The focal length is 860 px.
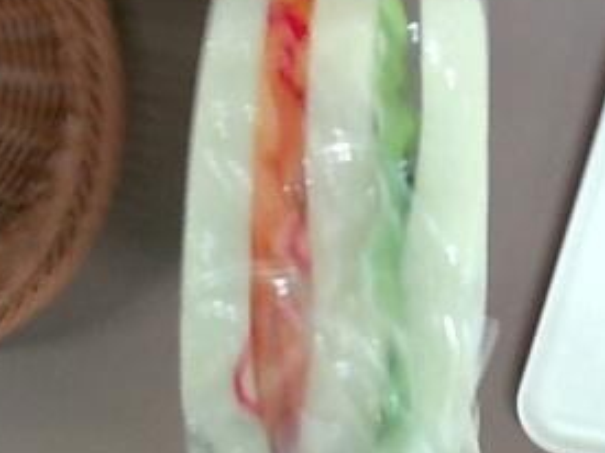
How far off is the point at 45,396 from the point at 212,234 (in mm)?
414

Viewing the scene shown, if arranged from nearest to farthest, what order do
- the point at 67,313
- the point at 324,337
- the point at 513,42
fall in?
the point at 324,337
the point at 513,42
the point at 67,313

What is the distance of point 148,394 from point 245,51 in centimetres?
39.1

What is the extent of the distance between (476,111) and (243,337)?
4.3 centimetres

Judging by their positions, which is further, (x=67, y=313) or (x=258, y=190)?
(x=67, y=313)

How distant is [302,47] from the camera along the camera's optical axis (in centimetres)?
12.0

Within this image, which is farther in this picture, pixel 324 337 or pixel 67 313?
pixel 67 313

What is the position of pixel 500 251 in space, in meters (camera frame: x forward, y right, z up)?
(0.419, 0.099, -0.013)

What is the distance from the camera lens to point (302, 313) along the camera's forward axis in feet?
0.361

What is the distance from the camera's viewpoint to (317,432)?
107 mm

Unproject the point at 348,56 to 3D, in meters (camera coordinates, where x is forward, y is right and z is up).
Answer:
(0.117, 0.006, 0.023)

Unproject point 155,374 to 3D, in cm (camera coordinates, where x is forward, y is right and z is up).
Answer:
(48.1, -7.6, -7.9)

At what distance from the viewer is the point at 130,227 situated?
0.450 m

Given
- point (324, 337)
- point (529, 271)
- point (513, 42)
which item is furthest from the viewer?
point (529, 271)

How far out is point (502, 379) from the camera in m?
0.446

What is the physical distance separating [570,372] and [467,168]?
35.5cm

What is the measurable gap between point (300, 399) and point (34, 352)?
407 millimetres

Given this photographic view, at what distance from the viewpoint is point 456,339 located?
0.357 feet

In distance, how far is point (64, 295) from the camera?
0.472 m

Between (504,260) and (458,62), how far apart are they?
0.317 meters

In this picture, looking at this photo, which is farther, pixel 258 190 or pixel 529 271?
pixel 529 271

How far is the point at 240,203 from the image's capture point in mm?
114

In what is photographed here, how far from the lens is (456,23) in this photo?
0.394 feet
